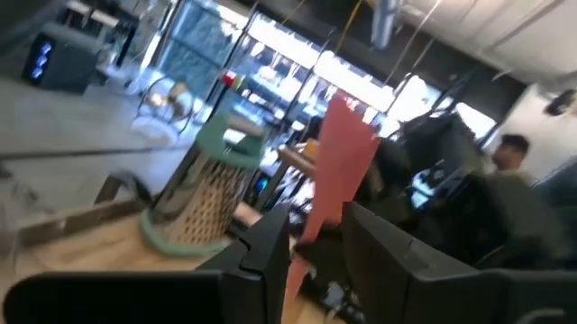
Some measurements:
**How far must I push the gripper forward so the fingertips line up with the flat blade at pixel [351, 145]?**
2.7 cm along the approach axis.

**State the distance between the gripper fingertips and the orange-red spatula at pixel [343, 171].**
3.3 cm away.

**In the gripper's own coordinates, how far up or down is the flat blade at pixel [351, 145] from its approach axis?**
I'd say 2.0 cm up.

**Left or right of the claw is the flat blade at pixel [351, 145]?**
Should be right.

